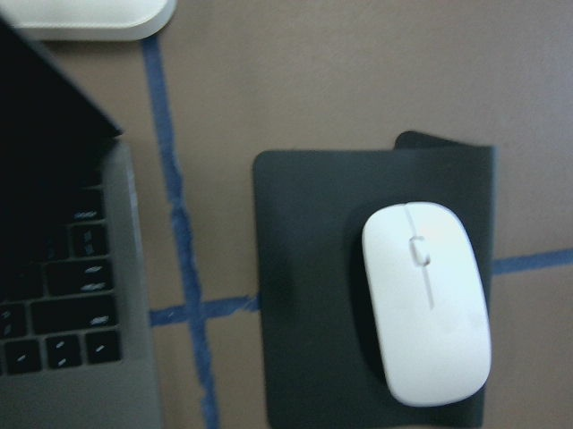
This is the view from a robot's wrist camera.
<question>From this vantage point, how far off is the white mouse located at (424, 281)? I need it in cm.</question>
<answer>22cm</answer>
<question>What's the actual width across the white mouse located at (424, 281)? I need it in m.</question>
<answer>0.06m</answer>
